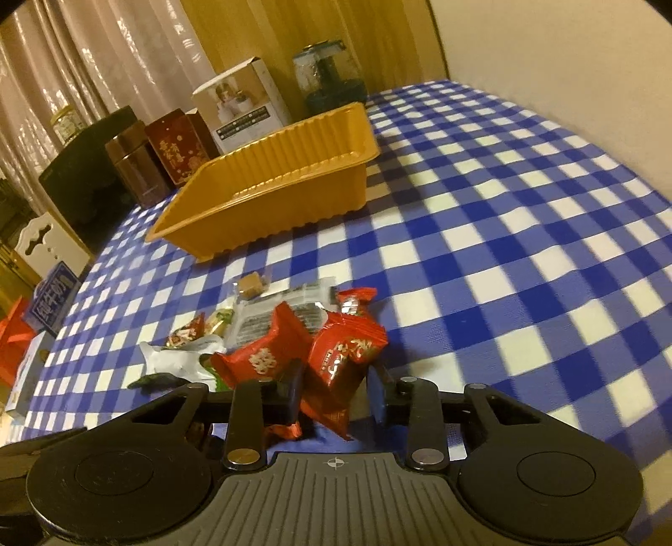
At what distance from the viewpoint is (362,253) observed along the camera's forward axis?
0.267m

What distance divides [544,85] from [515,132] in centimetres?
11.0

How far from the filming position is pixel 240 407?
7.6 centimetres

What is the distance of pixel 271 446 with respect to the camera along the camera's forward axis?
0.171 metres

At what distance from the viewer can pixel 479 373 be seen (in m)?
0.162

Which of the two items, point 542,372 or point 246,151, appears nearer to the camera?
point 542,372

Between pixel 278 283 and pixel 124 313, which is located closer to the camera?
pixel 278 283

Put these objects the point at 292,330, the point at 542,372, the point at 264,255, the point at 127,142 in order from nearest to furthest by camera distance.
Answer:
1. the point at 542,372
2. the point at 292,330
3. the point at 264,255
4. the point at 127,142

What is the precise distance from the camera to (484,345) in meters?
0.172

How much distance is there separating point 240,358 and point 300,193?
17.0 cm

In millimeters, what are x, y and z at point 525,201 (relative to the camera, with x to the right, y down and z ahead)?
(175, -82, 243)

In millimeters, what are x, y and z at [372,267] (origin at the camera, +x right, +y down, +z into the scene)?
(29, -18, 251)

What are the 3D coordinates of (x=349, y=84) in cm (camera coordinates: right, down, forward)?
(2.7, -39.1, 50.6)

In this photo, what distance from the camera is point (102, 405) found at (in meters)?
0.245

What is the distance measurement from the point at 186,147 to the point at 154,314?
423mm

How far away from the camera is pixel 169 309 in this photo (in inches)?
12.53

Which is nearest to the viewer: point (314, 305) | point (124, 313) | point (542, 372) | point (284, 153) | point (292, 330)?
point (542, 372)

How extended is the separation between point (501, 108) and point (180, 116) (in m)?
0.600

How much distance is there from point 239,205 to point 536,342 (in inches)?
10.87

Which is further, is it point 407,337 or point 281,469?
point 407,337

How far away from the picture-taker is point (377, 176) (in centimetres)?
35.4

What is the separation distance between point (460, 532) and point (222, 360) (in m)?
0.178

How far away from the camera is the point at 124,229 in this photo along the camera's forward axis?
0.596 meters
